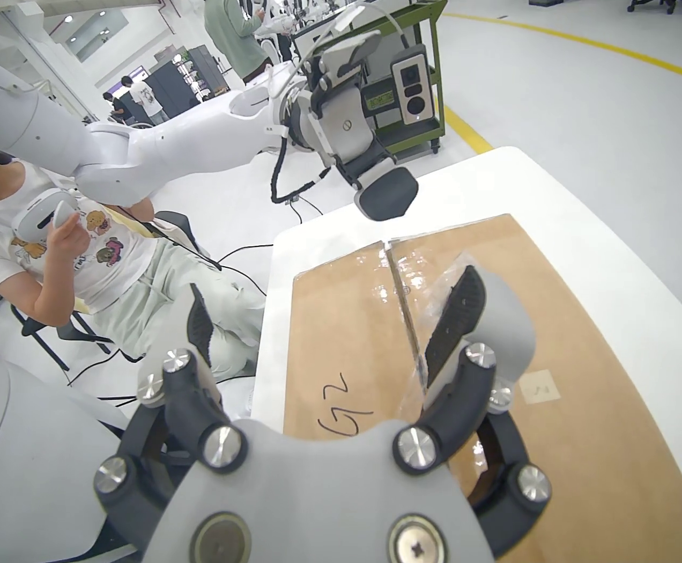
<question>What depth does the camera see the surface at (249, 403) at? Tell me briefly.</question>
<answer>Its depth is about 71.6 cm.</answer>
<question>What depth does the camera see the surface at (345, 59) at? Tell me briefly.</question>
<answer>Its depth is about 15.1 cm.</answer>
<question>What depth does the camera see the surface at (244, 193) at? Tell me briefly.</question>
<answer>Its depth is about 222.1 cm.</answer>
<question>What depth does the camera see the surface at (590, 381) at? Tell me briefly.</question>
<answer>Its depth is about 15.1 cm.</answer>
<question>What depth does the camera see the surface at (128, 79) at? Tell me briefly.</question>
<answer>Its depth is about 380.9 cm.</answer>
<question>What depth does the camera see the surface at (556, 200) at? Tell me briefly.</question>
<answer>Its depth is about 41.7 cm.</answer>
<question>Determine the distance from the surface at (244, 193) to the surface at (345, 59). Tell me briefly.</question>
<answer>My estimate is 234.4 cm.</answer>
